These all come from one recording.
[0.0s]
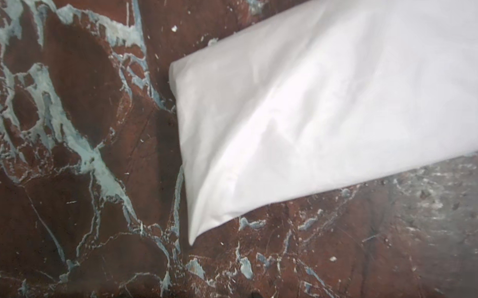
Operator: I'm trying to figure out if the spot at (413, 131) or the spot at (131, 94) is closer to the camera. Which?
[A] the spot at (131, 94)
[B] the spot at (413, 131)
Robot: [B] the spot at (413, 131)
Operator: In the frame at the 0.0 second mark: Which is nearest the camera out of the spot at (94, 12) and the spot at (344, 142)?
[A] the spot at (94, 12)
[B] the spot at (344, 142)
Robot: [B] the spot at (344, 142)
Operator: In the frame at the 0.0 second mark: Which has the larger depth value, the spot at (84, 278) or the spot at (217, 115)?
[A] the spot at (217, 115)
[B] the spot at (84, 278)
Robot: [B] the spot at (84, 278)
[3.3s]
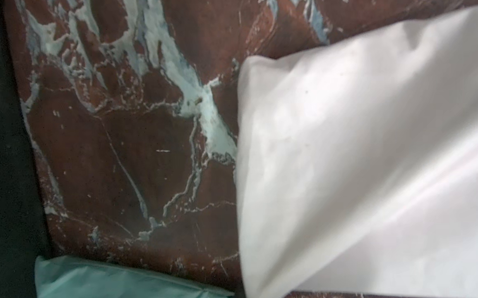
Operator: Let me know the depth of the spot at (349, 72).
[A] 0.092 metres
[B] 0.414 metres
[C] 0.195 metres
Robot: [A] 0.092 metres
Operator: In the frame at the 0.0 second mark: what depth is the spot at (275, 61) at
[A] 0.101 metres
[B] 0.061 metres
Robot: [A] 0.101 metres
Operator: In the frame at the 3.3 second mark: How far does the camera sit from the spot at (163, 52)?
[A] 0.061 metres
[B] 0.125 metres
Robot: [B] 0.125 metres
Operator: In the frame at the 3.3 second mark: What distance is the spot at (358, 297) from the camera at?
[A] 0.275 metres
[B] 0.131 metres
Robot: [B] 0.131 metres
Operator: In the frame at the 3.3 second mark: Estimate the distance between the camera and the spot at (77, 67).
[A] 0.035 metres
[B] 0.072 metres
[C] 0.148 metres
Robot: [C] 0.148 metres
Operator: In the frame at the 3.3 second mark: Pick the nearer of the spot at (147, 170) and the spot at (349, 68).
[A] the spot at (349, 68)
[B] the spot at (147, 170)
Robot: [A] the spot at (349, 68)
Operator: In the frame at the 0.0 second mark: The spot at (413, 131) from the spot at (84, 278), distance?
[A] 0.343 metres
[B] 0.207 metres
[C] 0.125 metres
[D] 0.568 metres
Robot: [B] 0.207 metres
